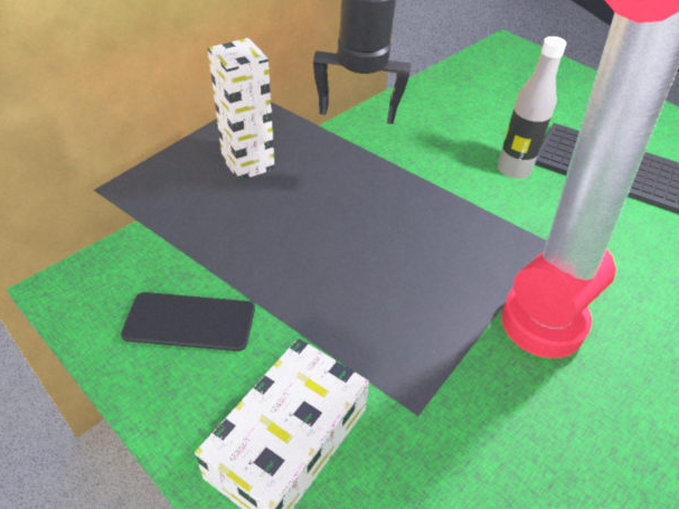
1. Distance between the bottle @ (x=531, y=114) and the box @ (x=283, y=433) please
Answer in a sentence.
Going straight from the bottle @ (x=531, y=114) to the box @ (x=283, y=433) covers 0.619m.
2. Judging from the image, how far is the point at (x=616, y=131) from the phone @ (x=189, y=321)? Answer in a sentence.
The phone @ (x=189, y=321) lies at a distance from the point at (x=616, y=131) of about 0.540m.
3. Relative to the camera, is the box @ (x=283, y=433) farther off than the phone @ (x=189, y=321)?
no
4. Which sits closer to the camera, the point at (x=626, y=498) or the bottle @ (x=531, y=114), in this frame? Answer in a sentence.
Of the point at (x=626, y=498) and the bottle @ (x=531, y=114), the camera is closer to the point at (x=626, y=498).
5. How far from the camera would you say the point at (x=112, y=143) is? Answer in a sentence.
Seen from the camera, the point at (x=112, y=143) lies at a depth of 1.194m.
